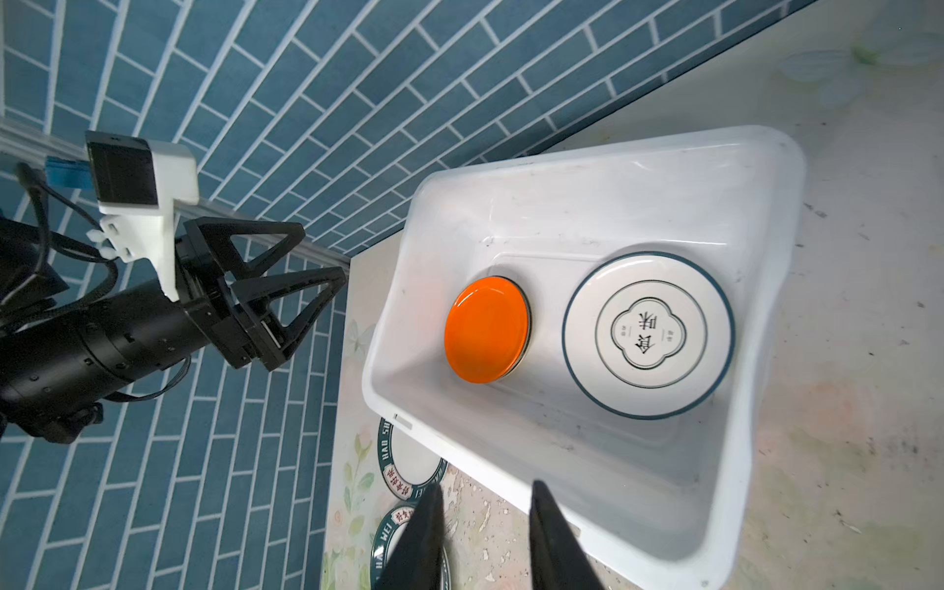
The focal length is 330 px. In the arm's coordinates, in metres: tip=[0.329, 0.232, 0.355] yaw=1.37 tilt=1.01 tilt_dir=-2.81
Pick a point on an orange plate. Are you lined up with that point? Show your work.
Orange plate: pixel (489, 316)
Going straight down, the gripper lands at: (680, 454)
Gap right in the image ≈ -0.212 m
Gap up in the image ≈ 0.176 m
Image right, in the arm's axes = (cos(yaw), sin(yaw)) = (cos(1.37), sin(1.37)) = (0.199, 0.980)
Image up, in the arm's axes = (-sin(yaw), cos(yaw)) = (-0.980, 0.199)
Move = gap right * image right + gap up * image up = -0.212 * (0.199, 0.980) + 0.176 * (-0.980, 0.199) = (-0.215, -0.173) m
Target = tip + move = (0.329, 0.232) + (-0.215, -0.173) = (0.114, 0.059) m
Distance to move = sqrt((-0.215)^2 + (-0.173)^2) = 0.276 m
Lined up (within 0.02 m)? 0.276 >= 0.02, so no
